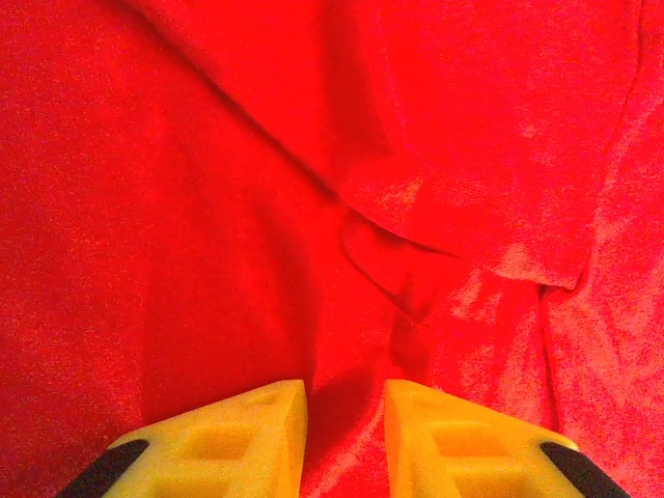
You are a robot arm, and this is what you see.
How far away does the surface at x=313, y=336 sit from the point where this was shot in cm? roughly 8.9 cm
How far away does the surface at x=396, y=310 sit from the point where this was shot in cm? roughly 9.9 cm
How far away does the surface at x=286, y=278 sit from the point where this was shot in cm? roughly 8.7 cm
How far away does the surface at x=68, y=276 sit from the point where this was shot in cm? roughly 7.1 cm
